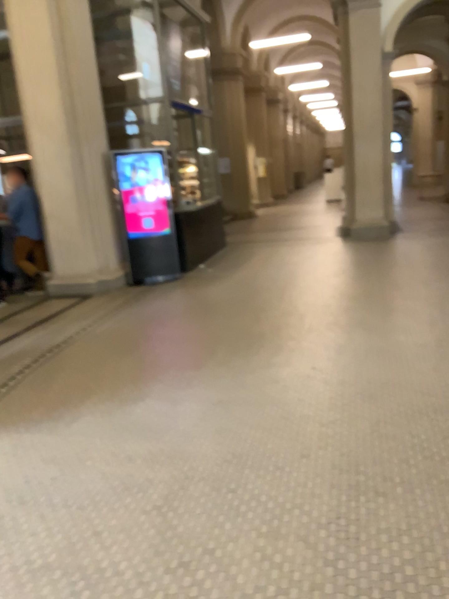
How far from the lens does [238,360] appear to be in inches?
155

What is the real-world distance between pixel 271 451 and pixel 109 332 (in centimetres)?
276

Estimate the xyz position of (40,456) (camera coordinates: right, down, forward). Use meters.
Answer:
(-1.04, 0.89, 2.81)

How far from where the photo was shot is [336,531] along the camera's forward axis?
2023 mm

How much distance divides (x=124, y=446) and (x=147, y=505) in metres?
0.58

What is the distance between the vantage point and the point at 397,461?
2.45 metres

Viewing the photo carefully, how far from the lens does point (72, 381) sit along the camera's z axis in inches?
152

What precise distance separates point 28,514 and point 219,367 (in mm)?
1823

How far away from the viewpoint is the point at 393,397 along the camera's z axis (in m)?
3.09

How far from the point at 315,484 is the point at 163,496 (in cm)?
71

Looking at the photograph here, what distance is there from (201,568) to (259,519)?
346mm

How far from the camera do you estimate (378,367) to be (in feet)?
11.7

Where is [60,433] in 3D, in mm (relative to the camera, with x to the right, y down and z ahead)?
(-1000, 820, 3055)

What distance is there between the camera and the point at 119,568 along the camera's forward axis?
1932 millimetres

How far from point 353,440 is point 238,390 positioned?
957mm

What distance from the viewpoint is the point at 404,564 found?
1836mm

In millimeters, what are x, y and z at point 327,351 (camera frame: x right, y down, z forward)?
(802, 418, 3953)

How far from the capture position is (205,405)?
325 cm
